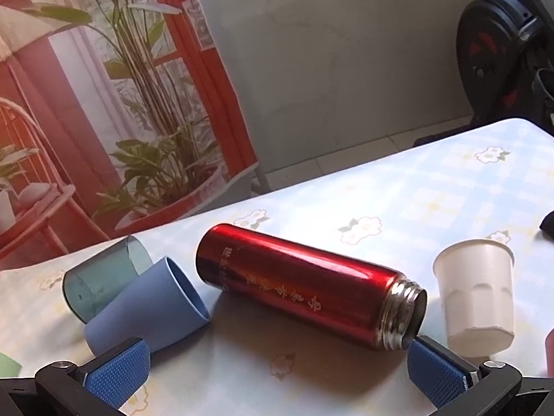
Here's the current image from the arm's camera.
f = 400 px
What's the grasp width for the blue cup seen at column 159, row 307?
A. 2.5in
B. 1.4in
A

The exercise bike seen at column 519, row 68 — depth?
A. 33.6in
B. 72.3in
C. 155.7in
A

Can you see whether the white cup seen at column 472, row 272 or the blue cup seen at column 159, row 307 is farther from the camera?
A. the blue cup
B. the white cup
A

